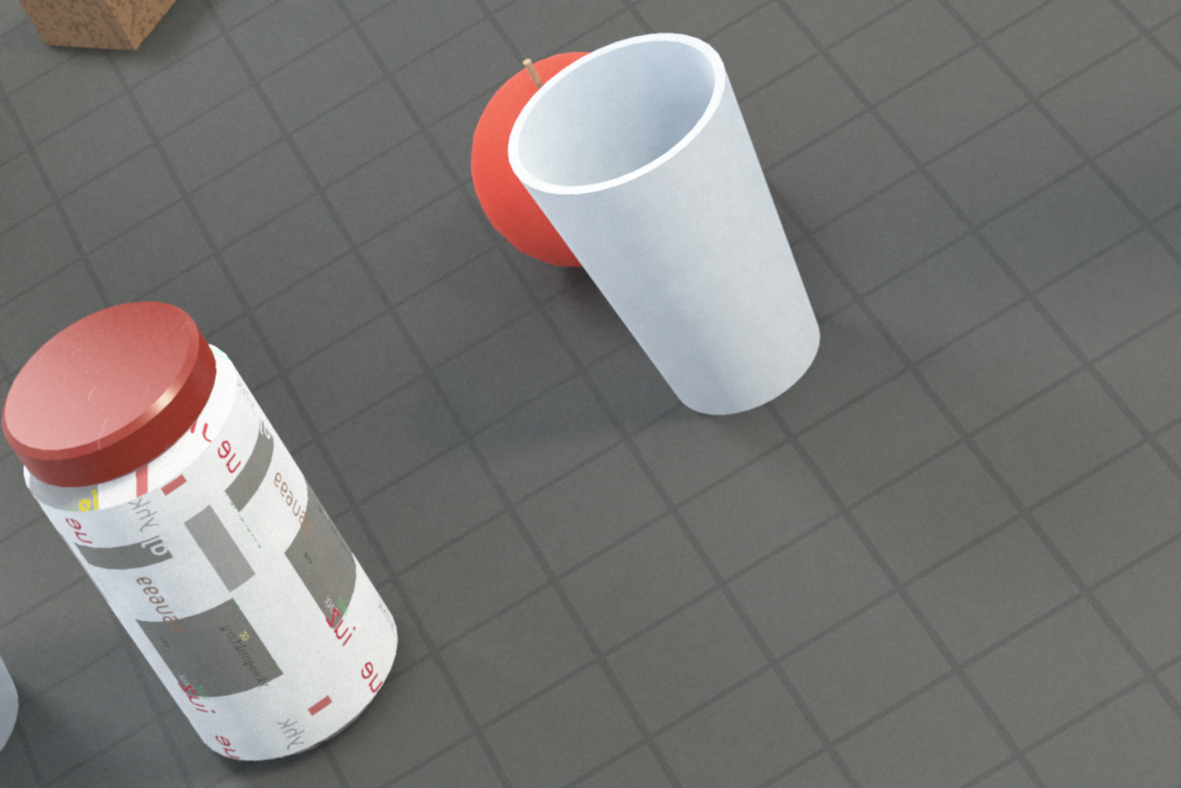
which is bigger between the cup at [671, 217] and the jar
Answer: jar
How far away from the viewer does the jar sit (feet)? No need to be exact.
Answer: 4
